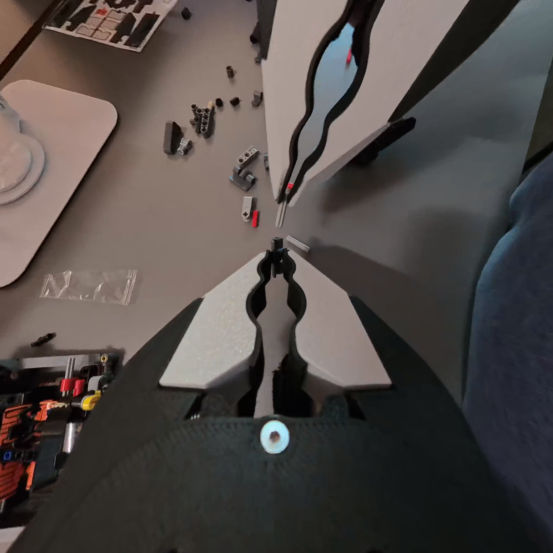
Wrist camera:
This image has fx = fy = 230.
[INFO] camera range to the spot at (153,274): 0.211 metres.
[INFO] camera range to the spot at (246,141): 0.236 metres.
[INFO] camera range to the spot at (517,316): 0.123 metres.
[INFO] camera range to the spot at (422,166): 0.213 metres.
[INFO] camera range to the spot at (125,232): 0.224 metres.
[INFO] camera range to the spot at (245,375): 0.070 metres.
